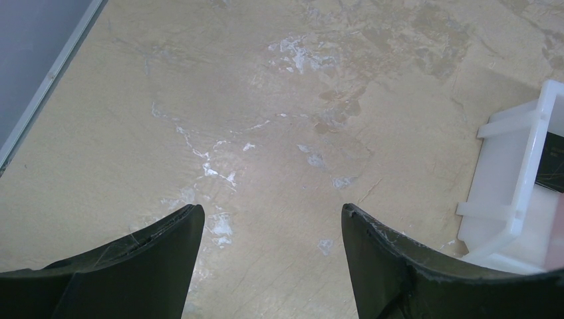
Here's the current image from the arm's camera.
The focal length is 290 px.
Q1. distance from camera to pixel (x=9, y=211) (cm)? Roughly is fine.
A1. 29

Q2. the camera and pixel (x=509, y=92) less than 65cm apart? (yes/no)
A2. Yes.

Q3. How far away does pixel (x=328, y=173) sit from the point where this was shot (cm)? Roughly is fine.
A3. 31

